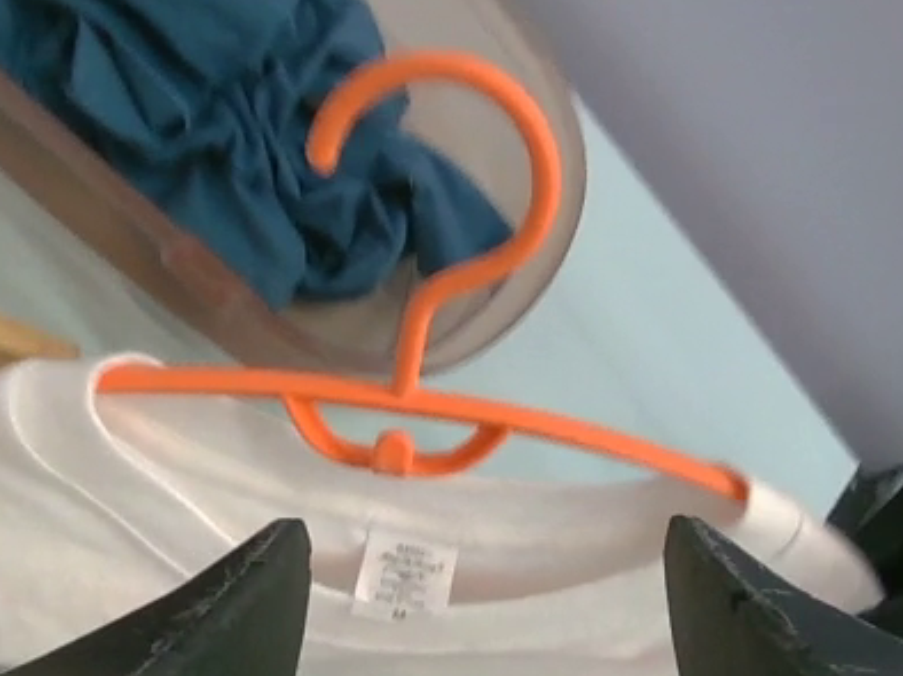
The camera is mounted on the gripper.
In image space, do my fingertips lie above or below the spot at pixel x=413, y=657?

above

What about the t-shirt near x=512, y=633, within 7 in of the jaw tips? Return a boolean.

true

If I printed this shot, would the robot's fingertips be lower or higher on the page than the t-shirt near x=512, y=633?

higher

